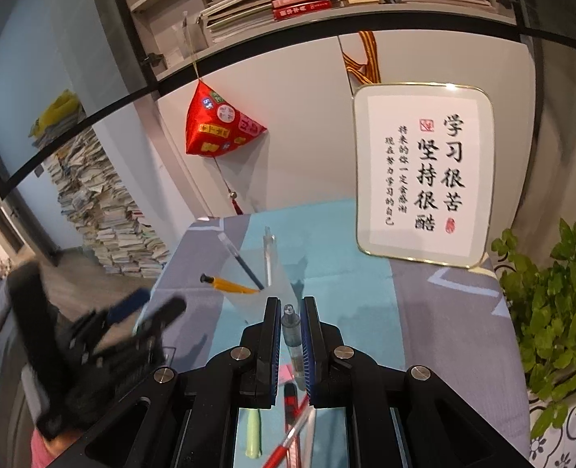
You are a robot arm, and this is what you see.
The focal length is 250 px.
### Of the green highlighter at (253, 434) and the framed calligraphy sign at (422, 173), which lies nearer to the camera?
green highlighter

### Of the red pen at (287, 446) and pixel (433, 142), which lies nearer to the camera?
red pen at (287, 446)

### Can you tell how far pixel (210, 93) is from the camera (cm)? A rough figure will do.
50

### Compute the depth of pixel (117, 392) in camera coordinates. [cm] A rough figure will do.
11

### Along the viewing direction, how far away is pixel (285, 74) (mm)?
495

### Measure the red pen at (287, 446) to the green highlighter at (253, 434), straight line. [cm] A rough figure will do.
4

